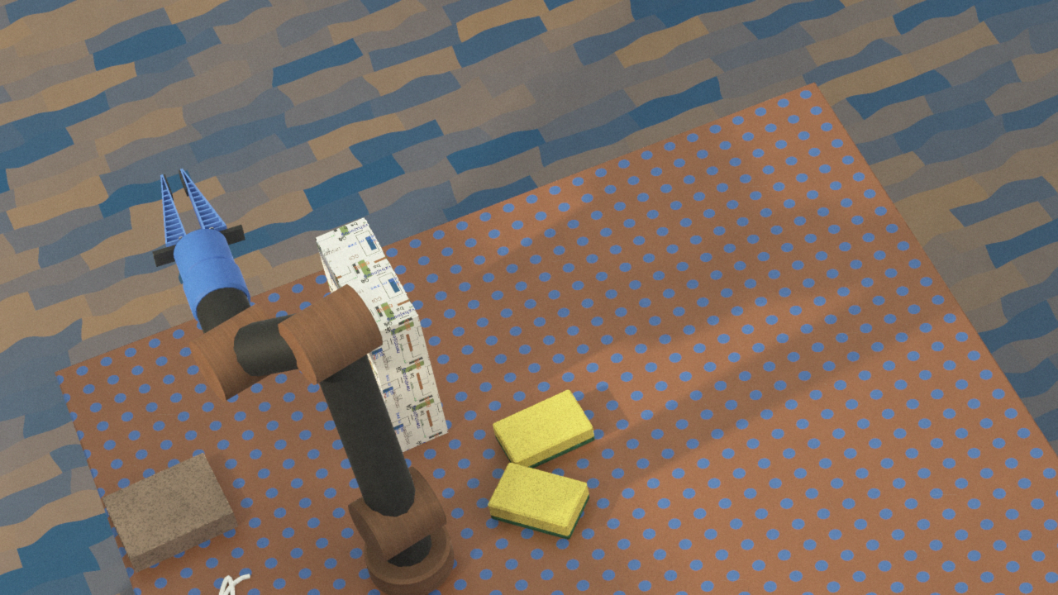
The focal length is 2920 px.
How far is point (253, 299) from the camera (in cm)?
345.0
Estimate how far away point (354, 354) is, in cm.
291.2
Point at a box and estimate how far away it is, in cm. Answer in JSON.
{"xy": [397, 328], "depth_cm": 312.6}
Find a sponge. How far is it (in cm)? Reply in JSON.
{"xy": [539, 501], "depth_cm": 317.8}
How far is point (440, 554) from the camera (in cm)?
314.2
